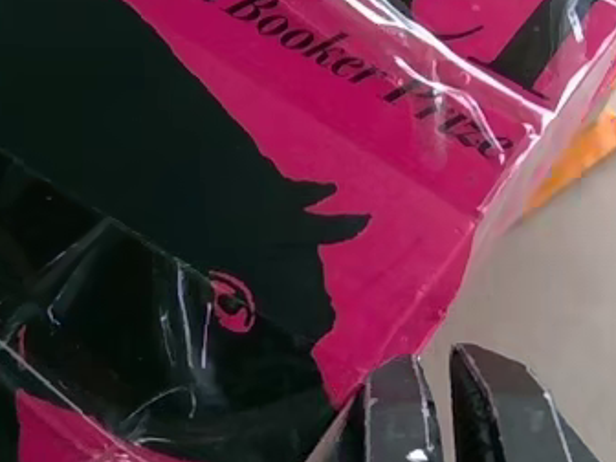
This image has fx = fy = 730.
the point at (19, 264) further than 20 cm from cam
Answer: No.
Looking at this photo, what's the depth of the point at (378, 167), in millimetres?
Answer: 109 mm.
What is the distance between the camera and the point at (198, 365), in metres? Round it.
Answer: 0.09 m.
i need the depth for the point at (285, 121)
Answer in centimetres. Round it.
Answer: 11 cm.
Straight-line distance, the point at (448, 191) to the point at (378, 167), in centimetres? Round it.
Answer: 1 cm.
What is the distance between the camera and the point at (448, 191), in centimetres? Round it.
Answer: 11 cm.
